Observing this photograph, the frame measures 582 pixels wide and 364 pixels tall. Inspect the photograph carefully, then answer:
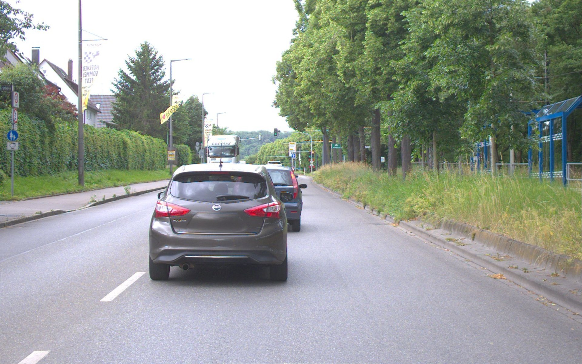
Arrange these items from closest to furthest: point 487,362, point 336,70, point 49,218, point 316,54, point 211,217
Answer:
point 487,362 < point 211,217 < point 49,218 < point 336,70 < point 316,54

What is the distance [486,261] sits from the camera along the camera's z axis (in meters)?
16.1

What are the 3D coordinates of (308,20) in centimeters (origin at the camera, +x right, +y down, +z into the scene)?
(121, -1002, 6626)

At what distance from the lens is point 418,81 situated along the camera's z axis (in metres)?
33.8

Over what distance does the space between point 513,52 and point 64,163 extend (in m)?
34.1

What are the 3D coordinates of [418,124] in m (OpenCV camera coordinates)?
(4.32, -1.78, 34.61)

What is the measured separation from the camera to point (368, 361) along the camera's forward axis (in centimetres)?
821

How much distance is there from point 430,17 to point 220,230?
22962mm

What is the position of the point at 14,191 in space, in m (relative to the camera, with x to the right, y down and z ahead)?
(-10.43, 0.51, 39.50)

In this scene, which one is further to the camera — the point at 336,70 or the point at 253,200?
the point at 336,70

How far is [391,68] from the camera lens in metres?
39.3

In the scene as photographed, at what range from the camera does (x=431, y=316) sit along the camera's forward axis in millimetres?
10678

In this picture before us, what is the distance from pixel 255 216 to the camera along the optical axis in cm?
1253

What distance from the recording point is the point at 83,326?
32.1 ft

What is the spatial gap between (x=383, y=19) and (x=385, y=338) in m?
31.3

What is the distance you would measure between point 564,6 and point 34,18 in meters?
46.7

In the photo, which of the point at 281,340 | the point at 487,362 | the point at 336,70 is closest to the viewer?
the point at 487,362

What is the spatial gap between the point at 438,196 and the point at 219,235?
12769 millimetres

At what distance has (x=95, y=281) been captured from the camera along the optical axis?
13.6m

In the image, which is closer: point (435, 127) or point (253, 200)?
point (253, 200)

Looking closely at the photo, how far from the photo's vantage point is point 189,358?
8.25m

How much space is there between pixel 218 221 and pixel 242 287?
0.97 metres

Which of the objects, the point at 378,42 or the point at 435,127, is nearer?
the point at 435,127
